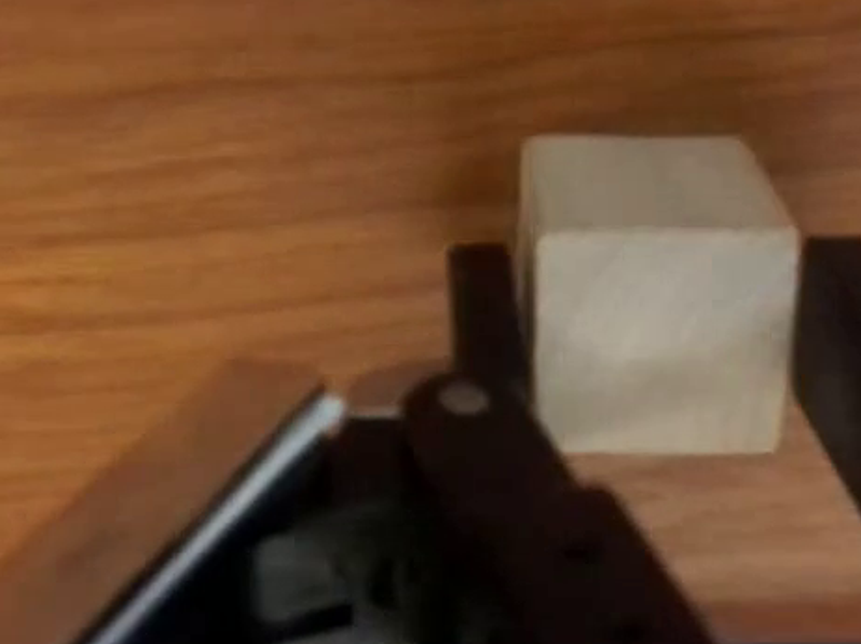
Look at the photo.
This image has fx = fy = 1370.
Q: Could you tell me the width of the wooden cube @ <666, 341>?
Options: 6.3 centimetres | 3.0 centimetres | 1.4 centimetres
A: 3.0 centimetres
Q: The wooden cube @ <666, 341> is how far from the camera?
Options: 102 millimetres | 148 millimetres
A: 148 millimetres
